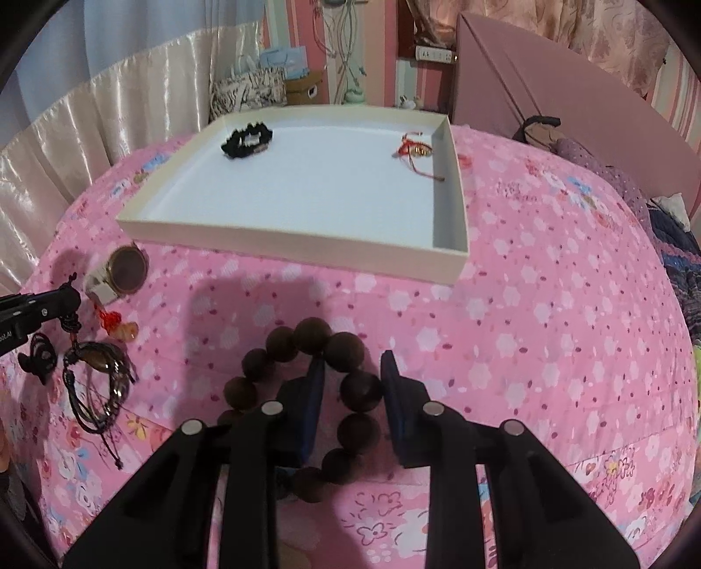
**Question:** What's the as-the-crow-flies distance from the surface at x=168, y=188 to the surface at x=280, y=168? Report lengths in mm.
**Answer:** My estimate is 152 millimeters.

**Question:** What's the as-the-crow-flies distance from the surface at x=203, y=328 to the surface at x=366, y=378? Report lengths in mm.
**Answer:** My estimate is 123 millimeters.

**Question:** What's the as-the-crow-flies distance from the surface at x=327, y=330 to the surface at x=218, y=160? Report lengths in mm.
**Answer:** My estimate is 302 millimeters.

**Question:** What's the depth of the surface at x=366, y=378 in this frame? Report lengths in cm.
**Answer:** That's 11.1 centimeters.

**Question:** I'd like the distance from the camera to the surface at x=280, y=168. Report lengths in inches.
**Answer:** I'd estimate 10.6 inches.

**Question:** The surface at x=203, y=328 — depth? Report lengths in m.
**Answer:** I'd say 0.167 meters.

